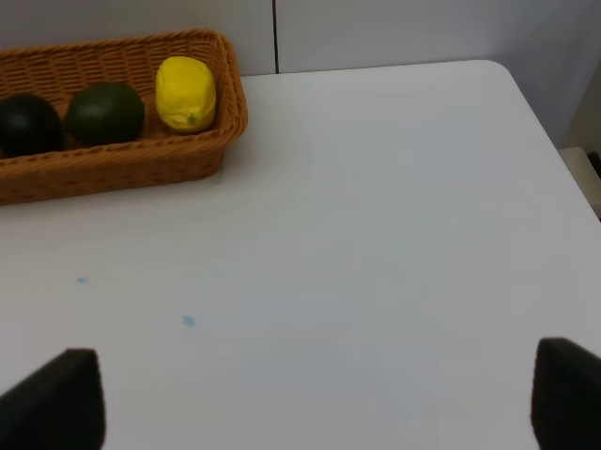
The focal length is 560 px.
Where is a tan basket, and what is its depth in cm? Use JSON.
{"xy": [53, 72], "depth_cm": 59.8}
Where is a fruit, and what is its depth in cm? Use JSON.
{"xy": [105, 114], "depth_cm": 52.1}
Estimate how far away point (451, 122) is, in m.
0.612
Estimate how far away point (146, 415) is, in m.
0.396
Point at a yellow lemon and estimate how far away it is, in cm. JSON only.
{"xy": [186, 96], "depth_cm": 54.0}
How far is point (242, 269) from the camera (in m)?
0.482
